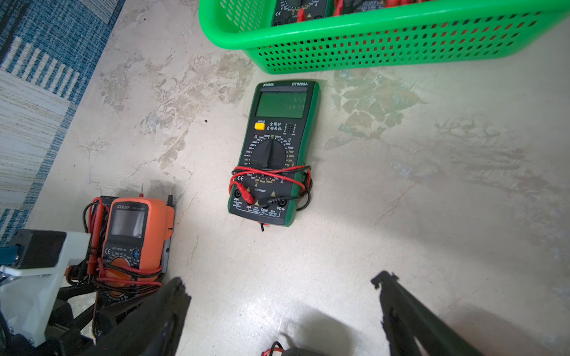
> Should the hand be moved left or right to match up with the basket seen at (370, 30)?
right
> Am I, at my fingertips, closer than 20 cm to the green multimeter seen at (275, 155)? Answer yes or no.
yes
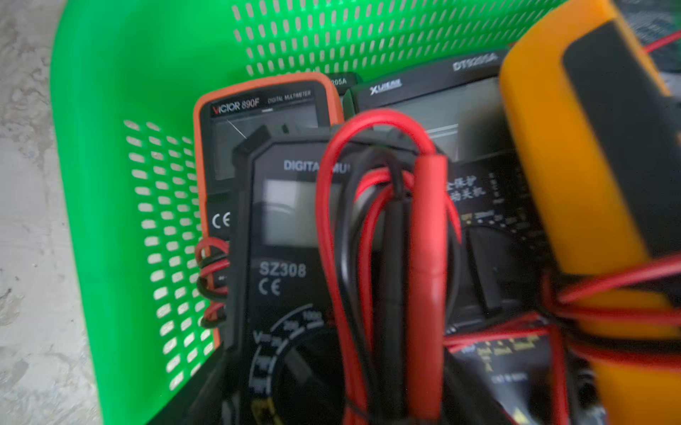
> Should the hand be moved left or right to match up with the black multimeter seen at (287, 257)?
left
